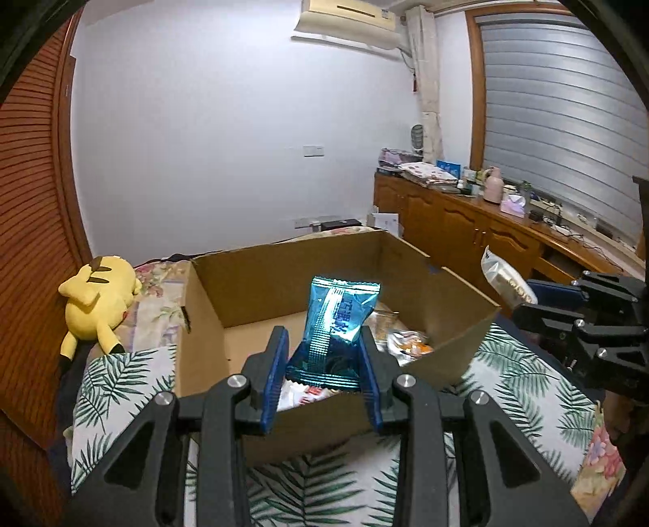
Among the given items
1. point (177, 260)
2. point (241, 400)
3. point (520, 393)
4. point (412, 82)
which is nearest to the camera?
point (241, 400)

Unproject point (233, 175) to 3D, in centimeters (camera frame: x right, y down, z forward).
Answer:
(-66.7, -69.9, 168.1)

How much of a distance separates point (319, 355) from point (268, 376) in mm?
31

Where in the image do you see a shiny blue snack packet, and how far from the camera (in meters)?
[338, 324], 0.116 meters

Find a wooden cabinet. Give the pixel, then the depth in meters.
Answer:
(466,226), 1.348 meters

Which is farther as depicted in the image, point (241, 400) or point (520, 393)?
point (520, 393)

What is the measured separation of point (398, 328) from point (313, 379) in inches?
11.55

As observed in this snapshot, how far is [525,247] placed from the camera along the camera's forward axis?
983 mm

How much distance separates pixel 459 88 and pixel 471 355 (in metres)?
2.103

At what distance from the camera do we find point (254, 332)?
36.0cm

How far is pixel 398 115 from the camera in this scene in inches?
75.35

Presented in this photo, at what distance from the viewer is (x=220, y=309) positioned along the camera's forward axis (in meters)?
0.344

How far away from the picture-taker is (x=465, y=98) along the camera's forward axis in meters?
1.355

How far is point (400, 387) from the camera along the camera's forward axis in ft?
0.240

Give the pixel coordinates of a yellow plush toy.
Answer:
(99, 300)

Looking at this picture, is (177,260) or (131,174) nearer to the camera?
(177,260)

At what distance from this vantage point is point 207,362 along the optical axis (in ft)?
0.720

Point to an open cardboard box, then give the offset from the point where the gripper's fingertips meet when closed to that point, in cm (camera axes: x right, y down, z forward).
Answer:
(211, 291), offset (-15.7, -0.3, 19.7)

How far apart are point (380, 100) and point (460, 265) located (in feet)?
5.090

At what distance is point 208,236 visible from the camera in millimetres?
1823

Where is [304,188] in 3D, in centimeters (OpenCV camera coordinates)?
(-15.2, -66.0, 196.0)
